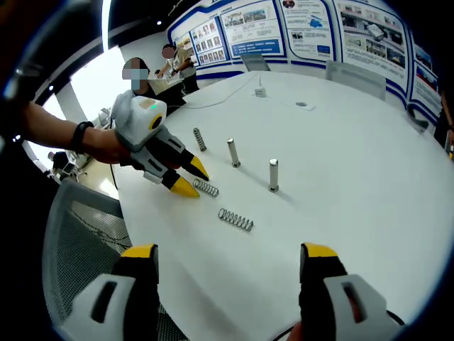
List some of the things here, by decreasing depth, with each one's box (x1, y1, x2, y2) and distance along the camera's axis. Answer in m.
gray mesh chair: [240, 54, 270, 72], 1.555 m
white power adapter: [255, 75, 267, 98], 0.490 m
metal spring: [193, 128, 206, 151], 0.317 m
silver metal pin: [227, 138, 240, 168], 0.275 m
metal spring: [193, 178, 219, 197], 0.251 m
silver metal pin: [269, 159, 279, 193], 0.221 m
metal spring: [218, 208, 253, 232], 0.206 m

